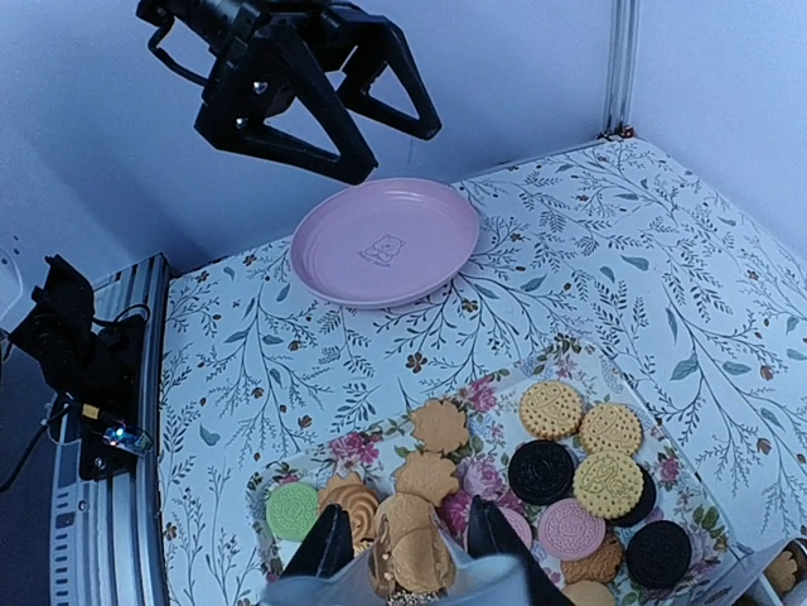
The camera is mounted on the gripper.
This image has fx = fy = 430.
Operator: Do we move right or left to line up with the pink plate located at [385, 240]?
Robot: Left.
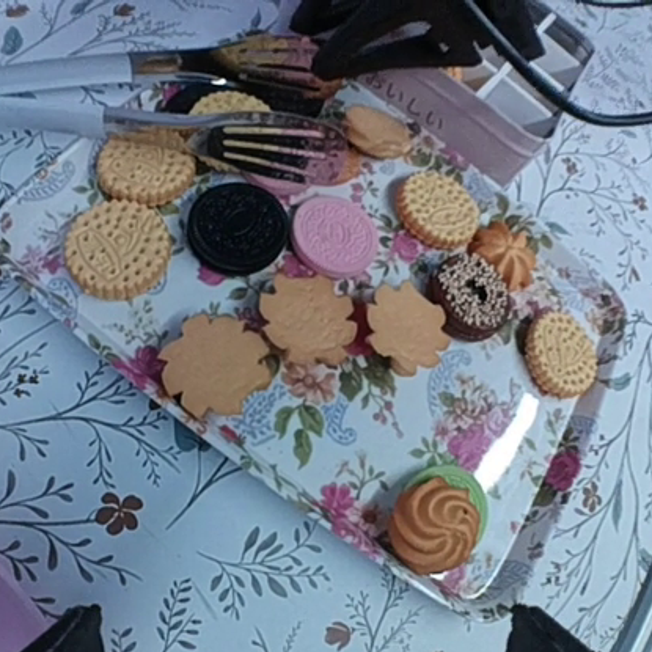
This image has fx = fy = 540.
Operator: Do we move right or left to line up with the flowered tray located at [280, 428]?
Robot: Left.
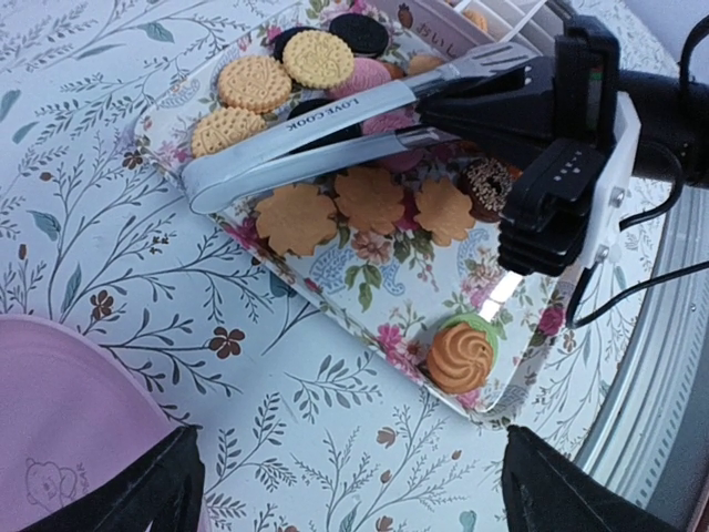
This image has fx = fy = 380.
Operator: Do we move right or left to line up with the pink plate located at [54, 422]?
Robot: Left.
